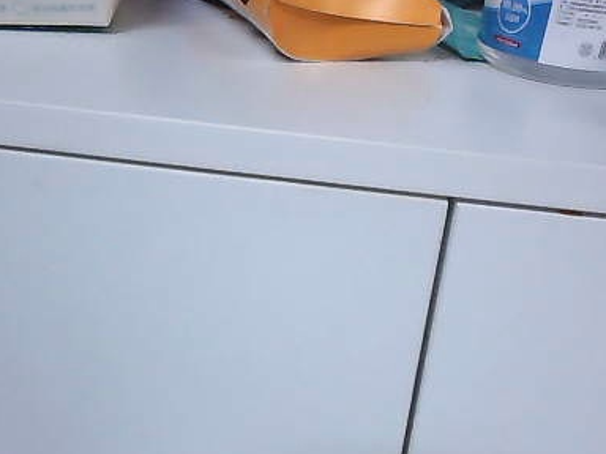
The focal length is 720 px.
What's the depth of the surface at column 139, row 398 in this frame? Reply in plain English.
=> In camera coordinates, the surface at column 139, row 398 has a depth of 31.8 centimetres.
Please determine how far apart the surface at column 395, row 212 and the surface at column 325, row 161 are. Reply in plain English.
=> The distance from the surface at column 395, row 212 to the surface at column 325, row 161 is 3.2 centimetres.
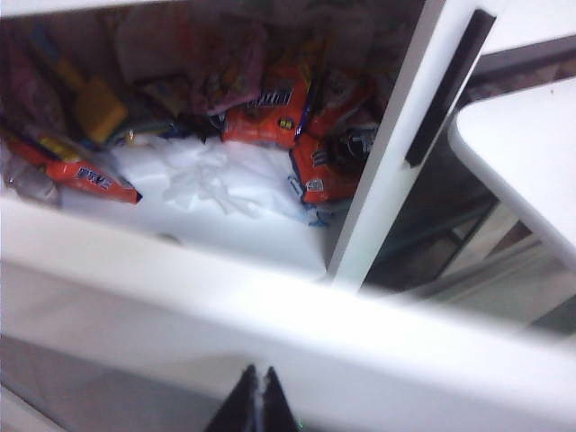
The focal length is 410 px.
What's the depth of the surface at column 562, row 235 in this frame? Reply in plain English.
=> In camera coordinates, the surface at column 562, row 235 has a depth of 29.4 centimetres.
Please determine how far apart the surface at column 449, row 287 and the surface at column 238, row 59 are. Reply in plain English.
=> The distance from the surface at column 449, row 287 to the surface at column 238, row 59 is 55.0 centimetres.
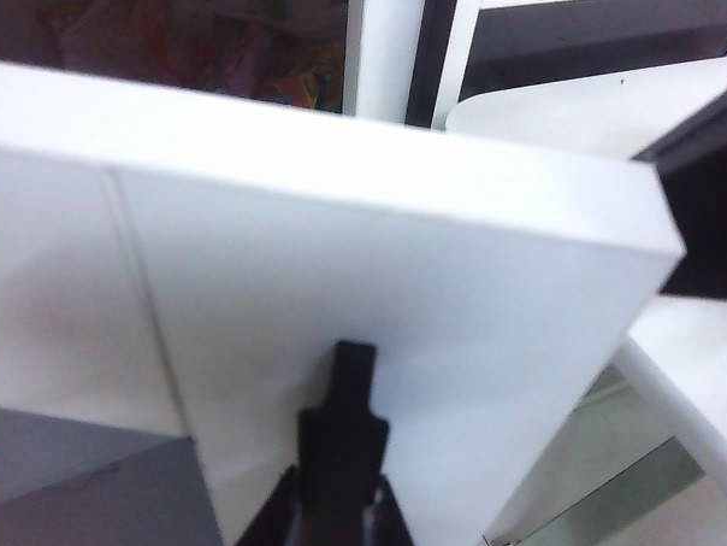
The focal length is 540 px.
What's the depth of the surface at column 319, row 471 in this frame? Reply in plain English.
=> In camera coordinates, the surface at column 319, row 471 has a depth of 8.8 centimetres.
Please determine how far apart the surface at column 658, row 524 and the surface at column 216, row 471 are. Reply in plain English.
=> The distance from the surface at column 658, row 524 to the surface at column 216, row 471 is 46.4 centimetres.
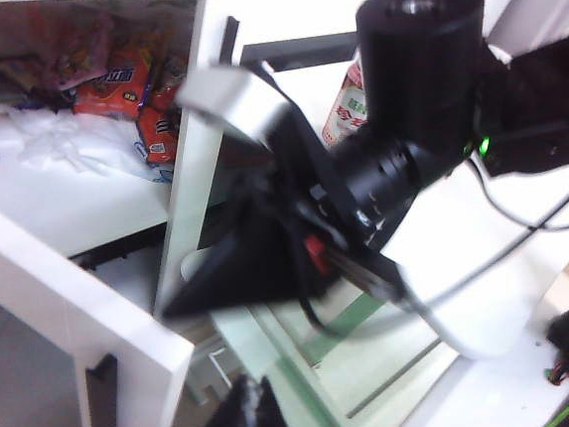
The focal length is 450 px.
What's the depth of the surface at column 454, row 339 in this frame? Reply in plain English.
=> In camera coordinates, the surface at column 454, row 339 has a depth of 43.7 centimetres.
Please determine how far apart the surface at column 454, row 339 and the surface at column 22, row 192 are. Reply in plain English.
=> The distance from the surface at column 454, row 339 to the surface at column 22, row 192 is 73.6 centimetres.
